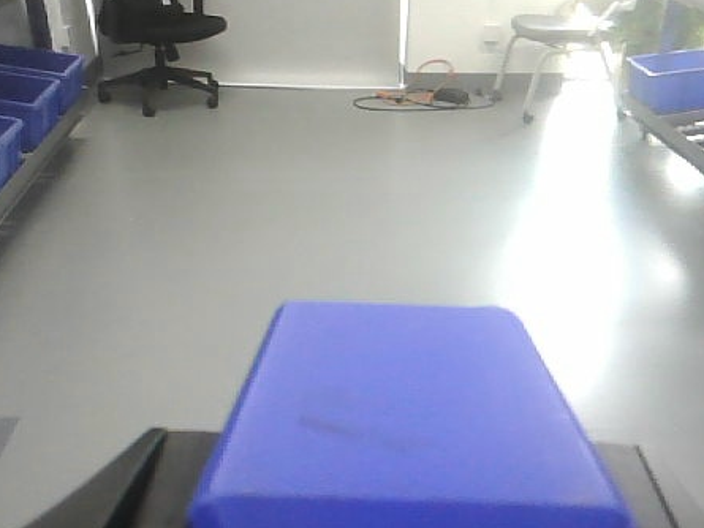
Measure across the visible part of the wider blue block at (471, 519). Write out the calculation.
Actual size ≈ 4.2 cm
Endpoints: (190, 519), (630, 519)
Apparent size = 630 - 190 = 440 px
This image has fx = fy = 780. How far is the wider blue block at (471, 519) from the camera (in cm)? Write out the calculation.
Depth = focal length · actual size / apparent size = 780 · 4.2 / 440 = 7.4 cm
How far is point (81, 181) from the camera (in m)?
3.010
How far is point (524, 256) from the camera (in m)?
2.503
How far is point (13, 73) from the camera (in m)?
2.779
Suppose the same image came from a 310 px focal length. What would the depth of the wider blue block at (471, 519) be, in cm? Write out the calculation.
Depth = focal length · actual size / apparent size = 310 · 4.2 / 440 = 3.0 cm
